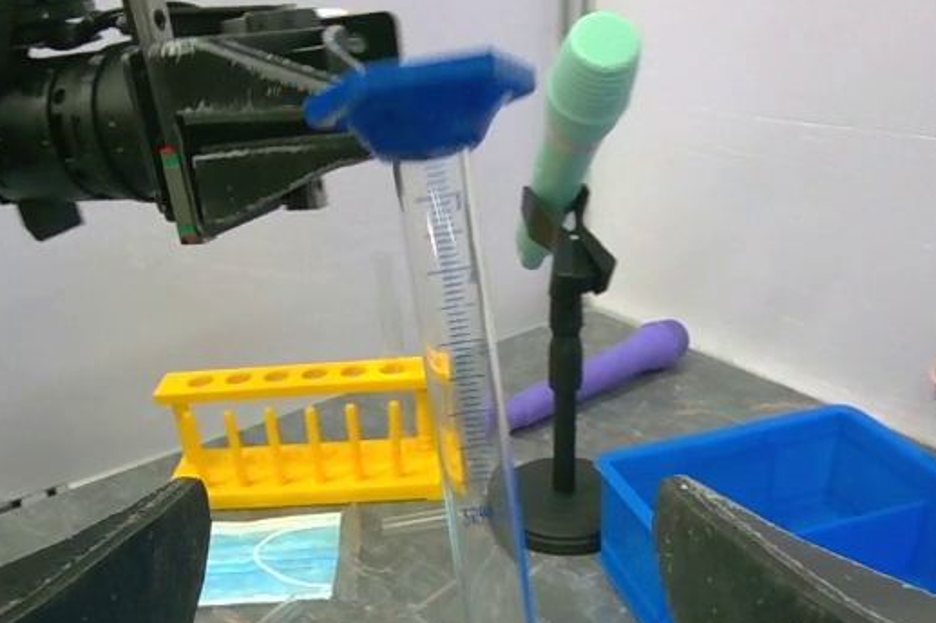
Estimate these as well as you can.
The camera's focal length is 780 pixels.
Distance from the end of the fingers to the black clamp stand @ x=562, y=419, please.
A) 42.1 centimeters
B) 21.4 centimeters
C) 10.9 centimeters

A)

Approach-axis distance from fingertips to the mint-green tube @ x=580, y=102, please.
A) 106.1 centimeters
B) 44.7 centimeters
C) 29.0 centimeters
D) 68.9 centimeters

C)

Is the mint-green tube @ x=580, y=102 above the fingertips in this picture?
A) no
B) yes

B)

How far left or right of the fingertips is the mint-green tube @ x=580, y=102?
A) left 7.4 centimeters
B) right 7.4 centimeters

B)

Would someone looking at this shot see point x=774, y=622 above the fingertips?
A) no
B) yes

A)

